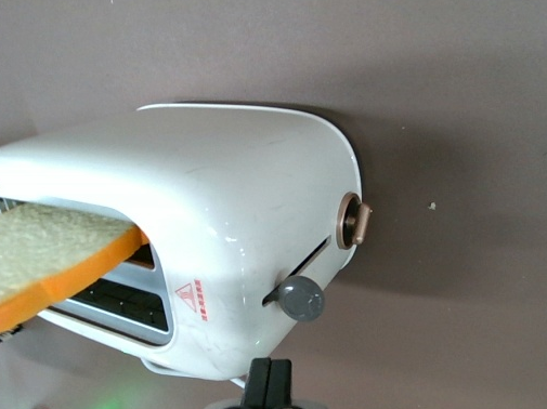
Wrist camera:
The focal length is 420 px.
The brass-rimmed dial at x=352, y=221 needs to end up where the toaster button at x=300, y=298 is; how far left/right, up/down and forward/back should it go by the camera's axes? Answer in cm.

3.5 to the left, 3.9 down and 8.5 back

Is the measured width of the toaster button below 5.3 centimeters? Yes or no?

Yes.

